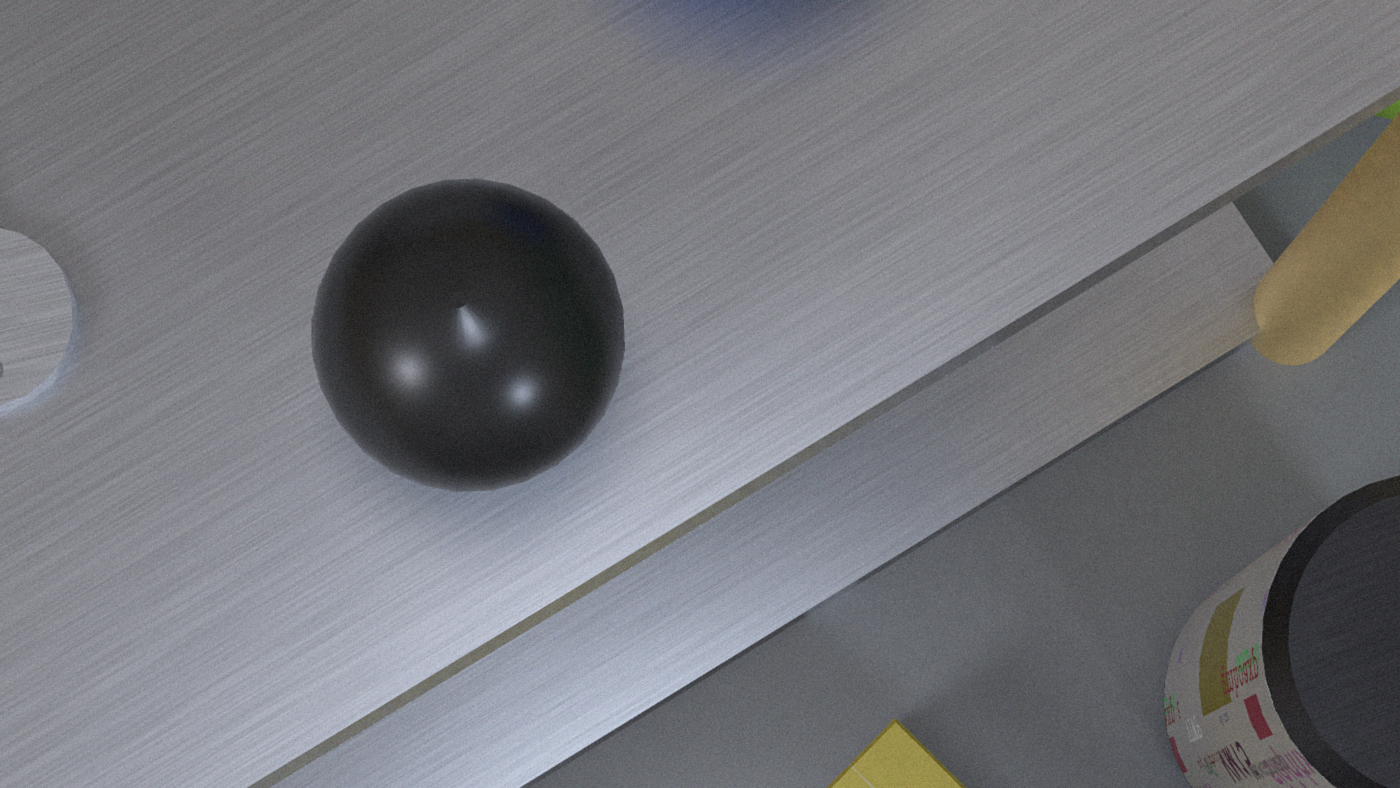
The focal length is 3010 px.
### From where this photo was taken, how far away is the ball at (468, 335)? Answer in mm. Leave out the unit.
391

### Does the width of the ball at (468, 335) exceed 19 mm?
Yes

